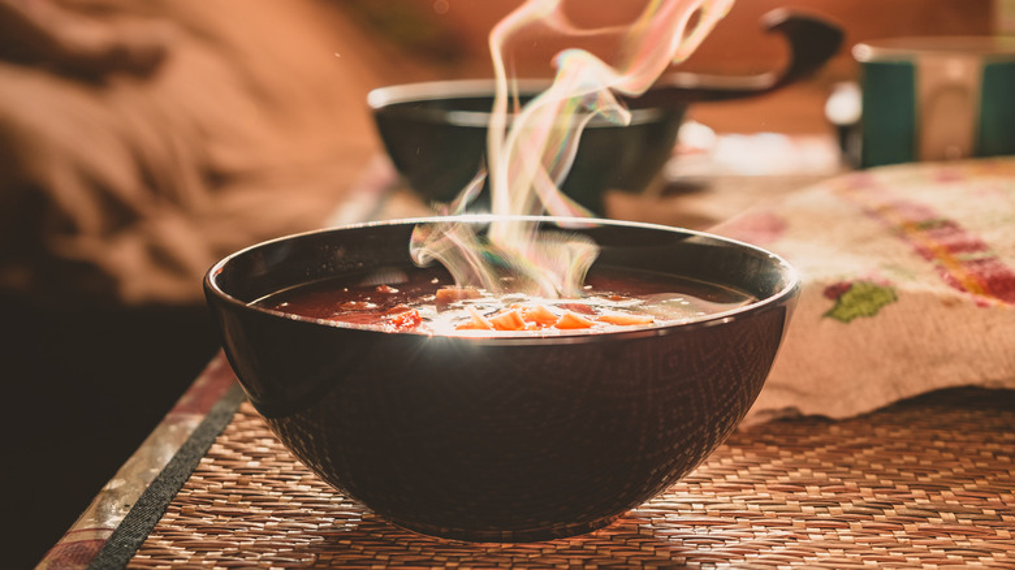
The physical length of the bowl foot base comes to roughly 5.8 cm.
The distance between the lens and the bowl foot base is 38.1 cm.
